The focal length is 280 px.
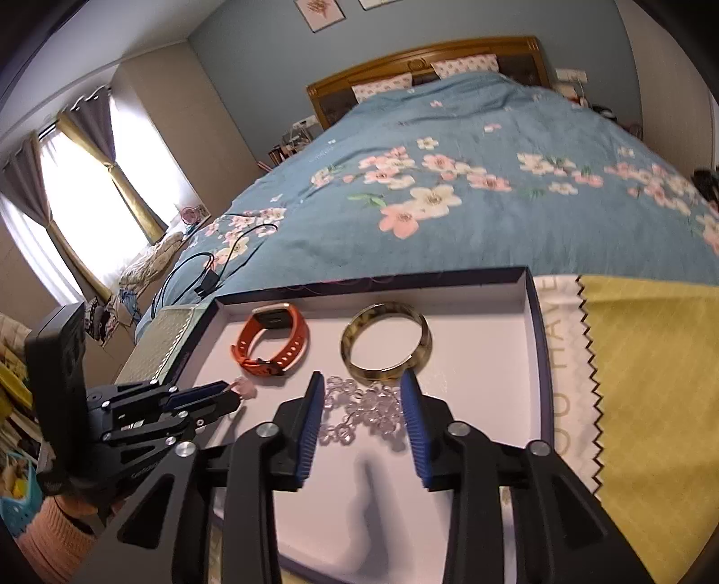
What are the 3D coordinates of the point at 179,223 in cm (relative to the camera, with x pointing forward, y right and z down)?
(202.4, -164.1, -79.2)

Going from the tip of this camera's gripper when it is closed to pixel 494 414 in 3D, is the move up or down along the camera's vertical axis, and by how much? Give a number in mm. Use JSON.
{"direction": "down", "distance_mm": 20}

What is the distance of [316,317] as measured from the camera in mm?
231

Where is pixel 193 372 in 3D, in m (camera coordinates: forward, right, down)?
(0.242, -0.173, 0.063)

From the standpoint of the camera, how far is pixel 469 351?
0.527ft

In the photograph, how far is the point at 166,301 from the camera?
2.441ft

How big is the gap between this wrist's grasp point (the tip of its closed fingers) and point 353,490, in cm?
6.3

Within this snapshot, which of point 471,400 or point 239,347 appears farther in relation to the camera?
point 239,347

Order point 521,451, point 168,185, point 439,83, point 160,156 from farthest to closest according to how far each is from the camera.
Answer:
point 168,185, point 160,156, point 439,83, point 521,451

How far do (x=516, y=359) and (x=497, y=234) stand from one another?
0.236 metres

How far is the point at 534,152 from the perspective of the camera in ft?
1.687

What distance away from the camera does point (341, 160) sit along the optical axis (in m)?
0.711

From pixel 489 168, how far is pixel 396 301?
0.493 meters

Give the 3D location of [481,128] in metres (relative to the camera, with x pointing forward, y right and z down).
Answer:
(0.704, 0.399, -0.605)

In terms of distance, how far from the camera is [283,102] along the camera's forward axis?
1.856 m

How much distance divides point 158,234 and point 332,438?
2591mm

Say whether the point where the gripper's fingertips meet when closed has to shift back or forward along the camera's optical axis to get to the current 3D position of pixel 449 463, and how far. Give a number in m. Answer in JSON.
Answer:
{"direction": "back", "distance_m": 0.063}

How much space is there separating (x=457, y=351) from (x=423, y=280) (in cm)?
5.3

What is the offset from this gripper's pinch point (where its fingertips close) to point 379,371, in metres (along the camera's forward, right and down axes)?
(0.035, 0.010, 0.000)

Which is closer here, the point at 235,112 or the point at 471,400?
the point at 471,400

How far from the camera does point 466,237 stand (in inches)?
13.40

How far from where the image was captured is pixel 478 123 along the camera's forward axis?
758 mm

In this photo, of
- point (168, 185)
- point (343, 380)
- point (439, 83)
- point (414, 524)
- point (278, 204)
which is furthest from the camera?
point (168, 185)

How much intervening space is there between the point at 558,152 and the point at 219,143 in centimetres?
268.2

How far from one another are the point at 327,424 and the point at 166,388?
0.137m

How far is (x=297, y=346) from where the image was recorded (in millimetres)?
205

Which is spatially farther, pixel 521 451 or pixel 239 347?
pixel 239 347
